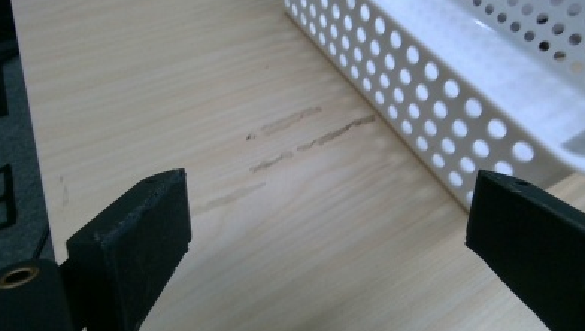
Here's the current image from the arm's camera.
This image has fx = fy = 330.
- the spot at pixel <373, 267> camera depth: 6.7 in.
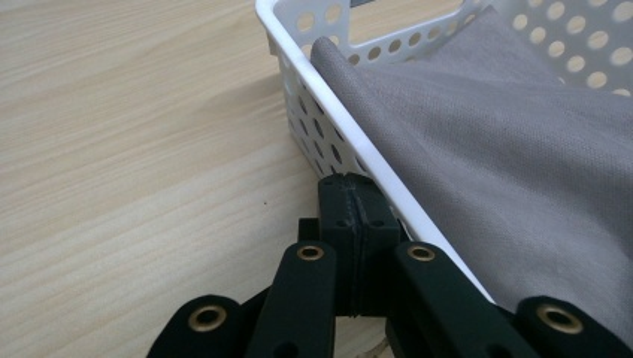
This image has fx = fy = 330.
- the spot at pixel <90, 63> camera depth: 8.3 in.
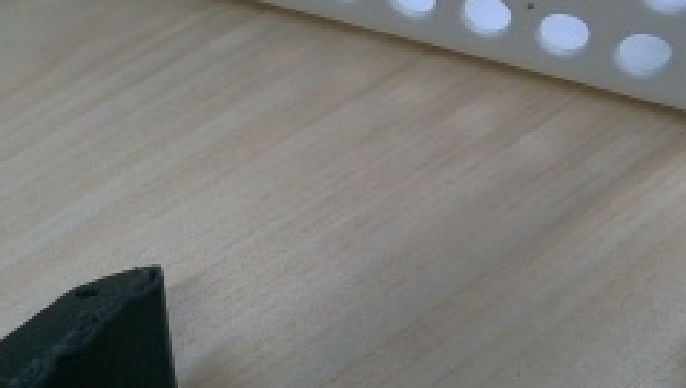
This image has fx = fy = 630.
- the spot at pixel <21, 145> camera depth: 5.2 in.
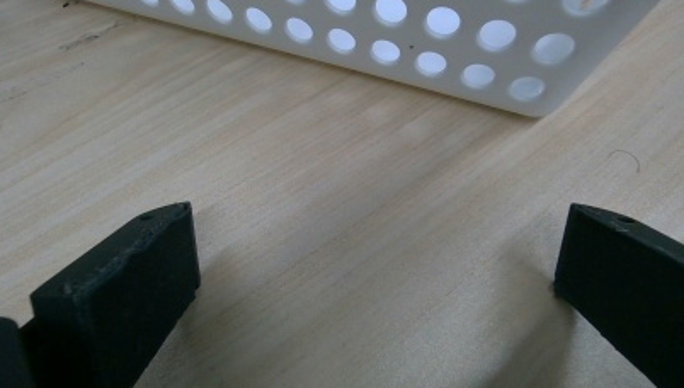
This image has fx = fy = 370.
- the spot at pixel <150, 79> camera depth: 5.2 in.
